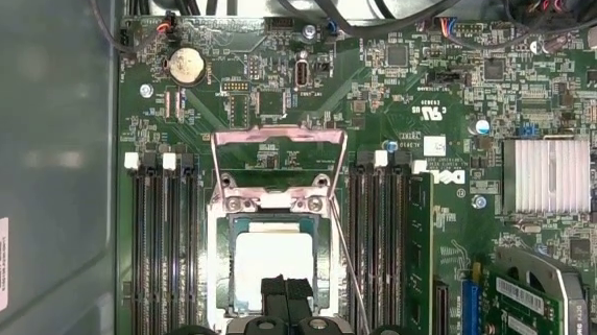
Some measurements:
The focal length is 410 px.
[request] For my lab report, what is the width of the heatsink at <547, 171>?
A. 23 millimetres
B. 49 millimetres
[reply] B. 49 millimetres
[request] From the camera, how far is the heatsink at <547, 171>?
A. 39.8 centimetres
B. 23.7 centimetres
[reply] B. 23.7 centimetres
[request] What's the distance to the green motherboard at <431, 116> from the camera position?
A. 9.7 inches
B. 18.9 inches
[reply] A. 9.7 inches
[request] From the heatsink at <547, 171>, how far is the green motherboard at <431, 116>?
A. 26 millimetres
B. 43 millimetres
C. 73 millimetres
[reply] C. 73 millimetres
